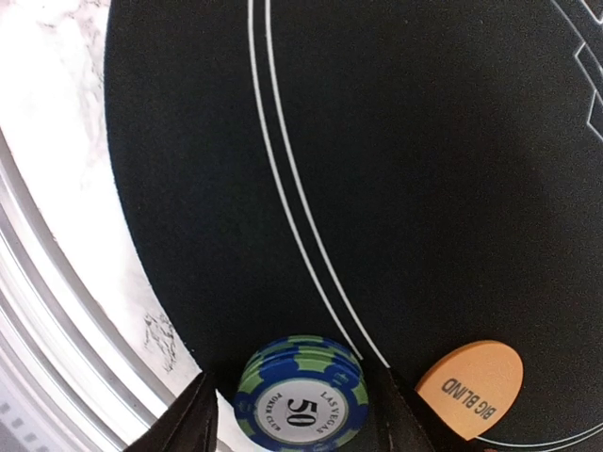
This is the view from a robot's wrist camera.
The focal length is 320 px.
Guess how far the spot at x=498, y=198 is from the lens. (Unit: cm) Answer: Its depth is about 8.8 centimeters.
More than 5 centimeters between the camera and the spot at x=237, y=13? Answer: Yes
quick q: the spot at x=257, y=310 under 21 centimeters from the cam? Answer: Yes
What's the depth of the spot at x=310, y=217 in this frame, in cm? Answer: 8.8 centimeters or so.
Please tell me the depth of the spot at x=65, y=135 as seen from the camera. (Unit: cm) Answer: 8.6 centimeters, roughly.
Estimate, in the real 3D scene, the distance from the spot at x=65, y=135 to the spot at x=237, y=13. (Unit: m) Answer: Just about 0.067 meters.
